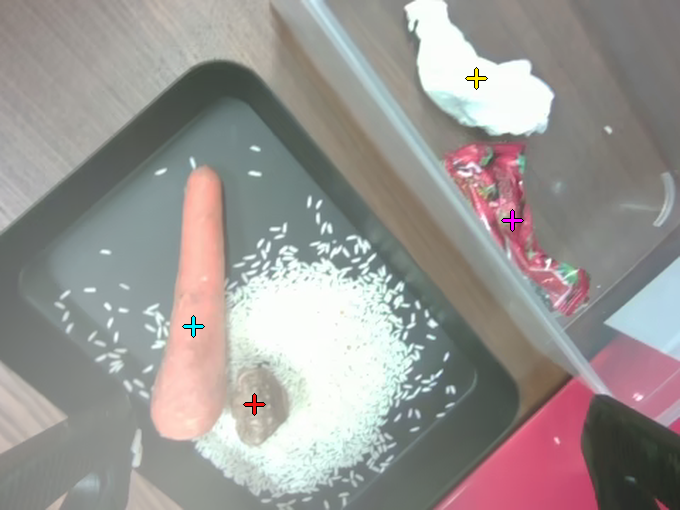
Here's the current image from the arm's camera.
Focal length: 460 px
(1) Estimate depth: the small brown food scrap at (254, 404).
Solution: About 26.0 centimeters
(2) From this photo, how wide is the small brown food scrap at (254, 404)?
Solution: About 3.2 centimeters
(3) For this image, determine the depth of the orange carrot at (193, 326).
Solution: About 24.3 centimeters
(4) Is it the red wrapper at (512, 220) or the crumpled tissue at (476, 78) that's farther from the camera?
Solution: The red wrapper
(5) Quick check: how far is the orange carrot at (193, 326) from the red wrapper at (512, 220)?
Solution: About 20.3 centimeters
